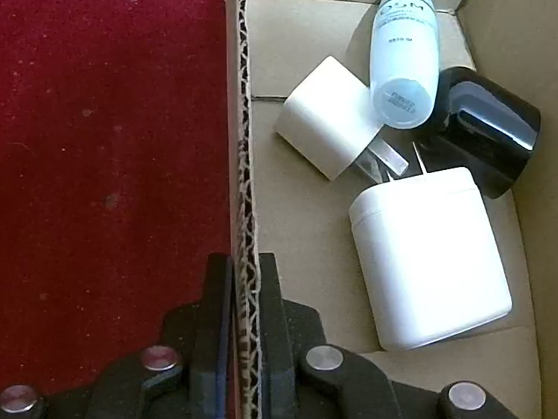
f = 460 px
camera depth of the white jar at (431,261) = 122 mm.
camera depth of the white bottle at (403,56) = 131 mm.
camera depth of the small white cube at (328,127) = 138 mm.
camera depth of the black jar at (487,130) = 137 mm.
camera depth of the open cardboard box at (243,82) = 98 mm.
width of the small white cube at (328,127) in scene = 28 mm.
